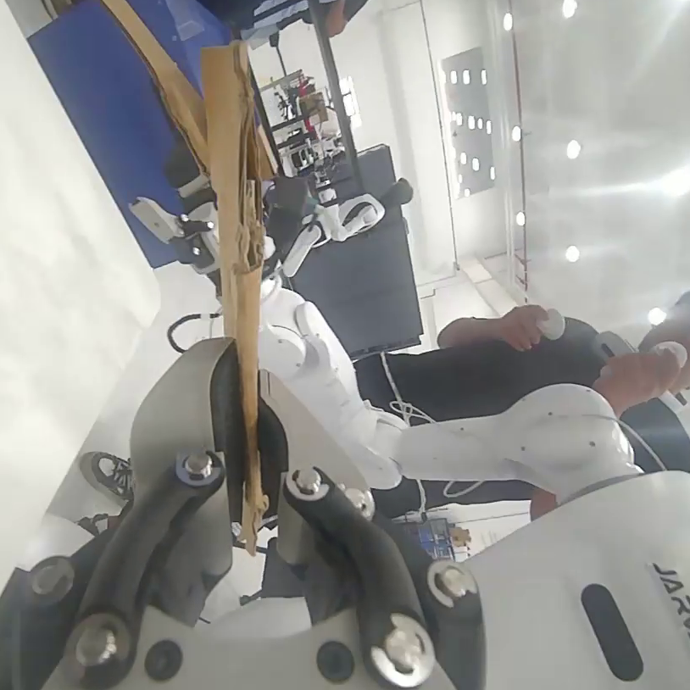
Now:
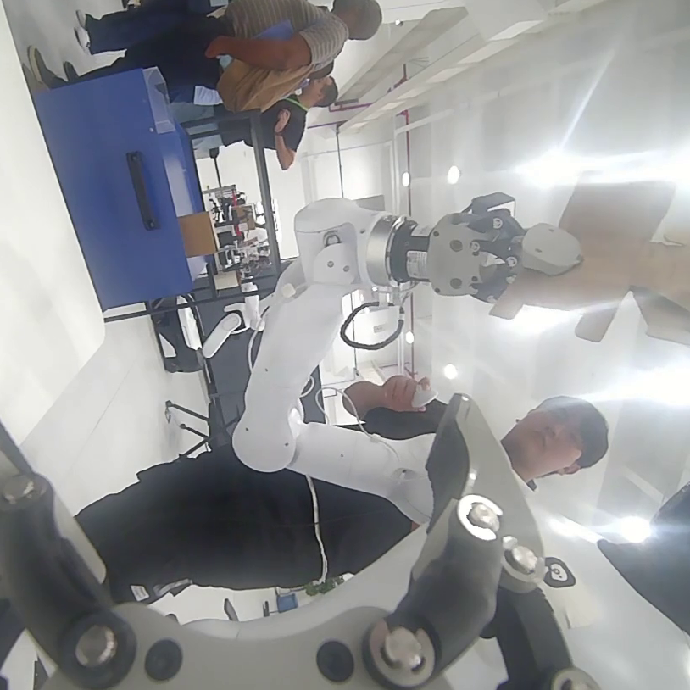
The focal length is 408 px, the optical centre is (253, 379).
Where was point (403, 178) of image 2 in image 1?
[505, 21]
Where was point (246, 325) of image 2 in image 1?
[327, 237]
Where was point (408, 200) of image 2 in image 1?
[512, 49]
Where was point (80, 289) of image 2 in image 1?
[123, 256]
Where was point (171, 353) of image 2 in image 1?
hidden
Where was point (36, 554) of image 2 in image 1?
on the gripper
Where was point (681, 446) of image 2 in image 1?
out of view
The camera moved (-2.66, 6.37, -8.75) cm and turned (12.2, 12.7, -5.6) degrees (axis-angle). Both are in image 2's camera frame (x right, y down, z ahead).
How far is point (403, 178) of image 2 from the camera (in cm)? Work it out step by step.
Match in image 1: (505, 21)
Lens distortion: too large to triangulate
Depth by eye: about 681.9 cm
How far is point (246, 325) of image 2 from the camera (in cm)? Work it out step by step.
Match in image 1: (327, 237)
Lens distortion: small
Without the rotation = (327, 237) rotated by (-12.2, -12.7, 5.6) degrees = (243, 334)
Disparity in y = 334 - 325 = 9 px, too small to triangulate
Depth by eye: about 360.6 cm
